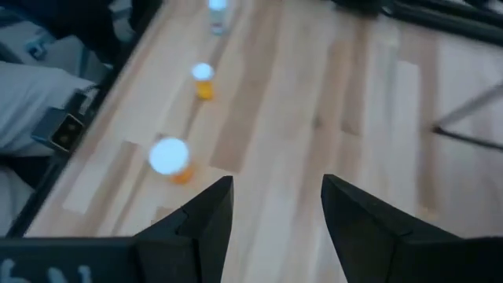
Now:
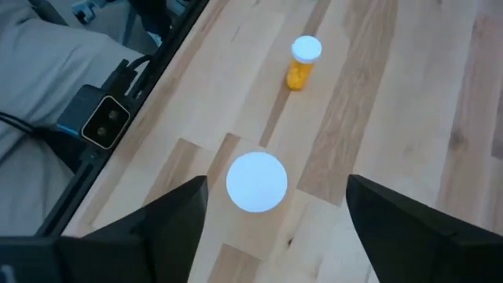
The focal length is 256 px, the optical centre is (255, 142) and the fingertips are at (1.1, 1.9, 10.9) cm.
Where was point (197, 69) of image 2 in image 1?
[134, 91]
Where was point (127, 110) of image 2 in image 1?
[82, 123]
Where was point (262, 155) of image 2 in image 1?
[174, 141]
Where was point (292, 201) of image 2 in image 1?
[206, 174]
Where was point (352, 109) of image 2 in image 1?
[246, 109]
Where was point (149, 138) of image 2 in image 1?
[101, 142]
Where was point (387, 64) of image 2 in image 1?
[271, 78]
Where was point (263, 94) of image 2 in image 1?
[183, 104]
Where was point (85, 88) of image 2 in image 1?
[50, 109]
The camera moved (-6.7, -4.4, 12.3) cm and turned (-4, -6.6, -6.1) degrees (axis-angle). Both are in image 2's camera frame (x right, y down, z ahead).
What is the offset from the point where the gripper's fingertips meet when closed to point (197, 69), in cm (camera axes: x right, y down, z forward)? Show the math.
Match in image 1: (134, 91)
Lens distortion: small
Without the rotation = (134, 91) rotated by (4, 6.6, 6.1) degrees = (173, 64)
Shift in x = 173 - 197 = -24 px
Pixels from centre = 173 - 255 = -82 px
Depth = (focal length * move right - pixels from centre * move ahead) / shift = (256 * (-6.7) - (-82) * 12.3) / (-24) = (-1715.2 - (-1008.6)) / (-24) = -706.6 / (-24) = 29.4 cm
Right of the camera = (x - centre x) * depth / focal length = (197 - 255) * 29.4 / 256 = -6.7 cm
Down from the camera = (y - centre y) * depth / focal length = (69 - 142) * 29.4 / 256 = -8.4 cm
From the fingertips = (right, down, depth) - fingertips = (-6.7, -8.4, 29.4) - (1.1, 1.9, 10.9) = (-7.8, -10.3, 18.5) cm
Would the fingertips close on that exact spot? no
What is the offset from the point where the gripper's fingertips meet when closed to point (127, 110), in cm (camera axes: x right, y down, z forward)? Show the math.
Match in image 1: (82, 123)
Lens distortion: small
Without the rotation = (82, 123) rotated by (4, 6.6, 6.1) degrees = (124, 91)
Shift in y = 91 - 110 = -19 px
Pixels from centre = 91 - 142 = -51 px
Depth = (focal length * move down - pixels from centre * move ahead) / shift = (256 * (-4.4) - (-51) * 12.3) / (-19) = (-1126.4 - (-627.3)) / (-19) = -499.1 / (-19) = 26.3 cm
Right of the camera = (x - centre x) * depth / focal length = (127 - 255) * 26.3 / 256 = -13.2 cm
Down from the camera = (y - centre y) * depth / focal length = (110 - 142) * 26.3 / 256 = -3.3 cm
From the fingertips = (right, down, depth) - fingertips = (-13.2, -3.3, 26.3) - (1.1, 1.9, 10.9) = (-14.3, -5.2, 15.4) cm
Would the fingertips close on that exact spot? no
